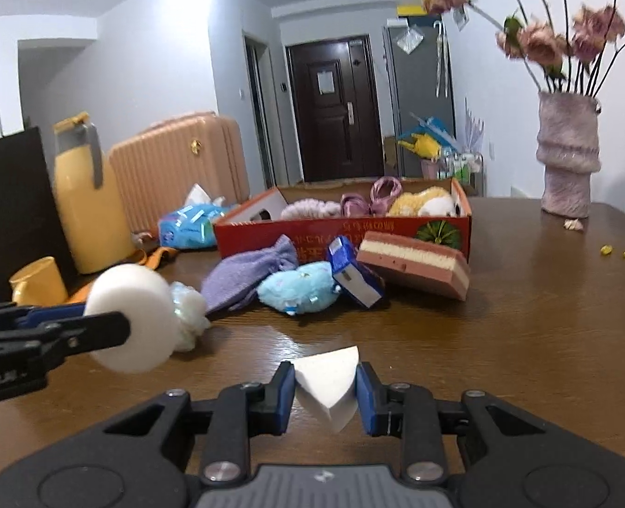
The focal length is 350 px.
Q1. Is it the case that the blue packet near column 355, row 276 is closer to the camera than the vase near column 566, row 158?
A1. yes

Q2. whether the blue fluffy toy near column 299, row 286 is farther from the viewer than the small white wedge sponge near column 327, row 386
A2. yes

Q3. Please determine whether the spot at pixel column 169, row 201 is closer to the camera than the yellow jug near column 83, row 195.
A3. no

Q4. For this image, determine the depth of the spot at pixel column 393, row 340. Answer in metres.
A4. 0.282 m

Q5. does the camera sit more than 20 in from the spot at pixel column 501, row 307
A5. no

